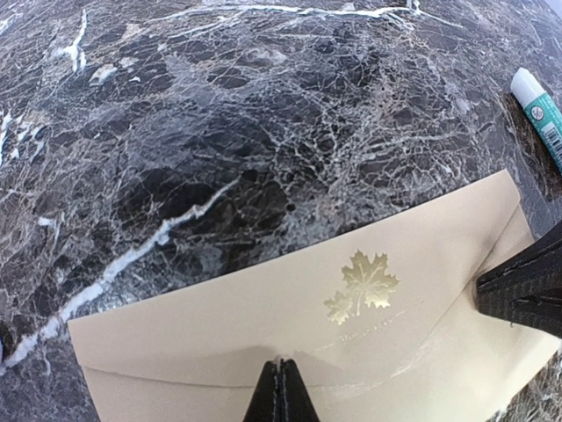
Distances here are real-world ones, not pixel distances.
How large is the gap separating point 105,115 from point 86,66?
1.74 inches

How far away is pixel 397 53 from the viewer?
0.497ft

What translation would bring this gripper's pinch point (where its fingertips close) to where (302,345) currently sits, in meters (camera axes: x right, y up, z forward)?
(0.008, 0.006, 0.008)

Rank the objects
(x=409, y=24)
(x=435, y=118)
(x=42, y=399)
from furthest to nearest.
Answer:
(x=409, y=24) → (x=435, y=118) → (x=42, y=399)

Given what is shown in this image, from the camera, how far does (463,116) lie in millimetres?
142

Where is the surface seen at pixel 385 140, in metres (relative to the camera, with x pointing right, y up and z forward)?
(0.052, 0.033, 0.130)

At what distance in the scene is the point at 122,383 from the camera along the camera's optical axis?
9.0 centimetres

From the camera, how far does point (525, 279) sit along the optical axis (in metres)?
0.08

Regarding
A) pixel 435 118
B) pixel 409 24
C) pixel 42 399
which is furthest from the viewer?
pixel 409 24

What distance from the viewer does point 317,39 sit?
14.8 cm

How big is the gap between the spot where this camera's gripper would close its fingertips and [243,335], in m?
0.02

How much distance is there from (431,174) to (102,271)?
0.15m

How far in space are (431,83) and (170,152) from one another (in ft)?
0.48

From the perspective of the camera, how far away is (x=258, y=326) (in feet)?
0.33

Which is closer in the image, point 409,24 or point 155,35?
point 155,35

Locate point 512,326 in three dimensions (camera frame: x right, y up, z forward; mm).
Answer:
(115, -55, 106)

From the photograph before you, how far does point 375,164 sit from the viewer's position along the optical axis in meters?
0.13

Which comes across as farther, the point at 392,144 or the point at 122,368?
the point at 392,144

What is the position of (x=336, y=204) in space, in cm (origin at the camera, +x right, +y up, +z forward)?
(2.5, 0.3, 11.9)

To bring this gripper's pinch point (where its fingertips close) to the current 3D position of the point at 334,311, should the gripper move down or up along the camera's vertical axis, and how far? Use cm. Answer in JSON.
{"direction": "up", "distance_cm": 1.8}

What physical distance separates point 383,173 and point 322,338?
0.240ft

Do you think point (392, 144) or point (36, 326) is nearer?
point (36, 326)

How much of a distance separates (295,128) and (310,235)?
47mm

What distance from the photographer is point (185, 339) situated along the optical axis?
0.10m

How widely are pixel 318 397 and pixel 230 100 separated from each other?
128mm

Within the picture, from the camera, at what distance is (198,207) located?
114 millimetres

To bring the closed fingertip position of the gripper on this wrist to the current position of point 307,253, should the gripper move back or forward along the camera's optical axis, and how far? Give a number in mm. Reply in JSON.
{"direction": "forward", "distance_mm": 19}
